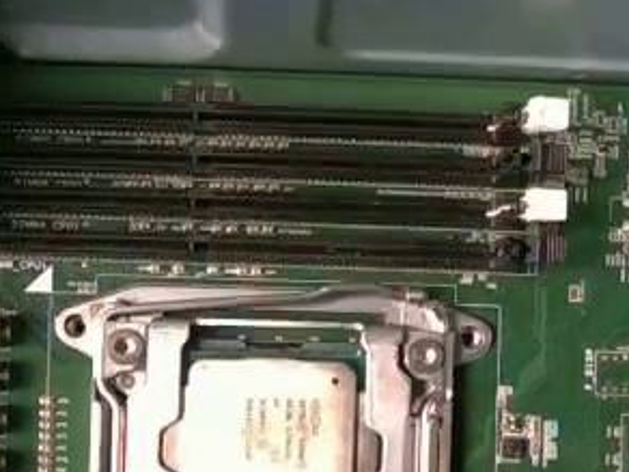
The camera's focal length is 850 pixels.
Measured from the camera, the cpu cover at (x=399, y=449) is 8 in away.
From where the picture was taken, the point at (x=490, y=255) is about 8 in away.
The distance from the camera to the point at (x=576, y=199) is 8 in.
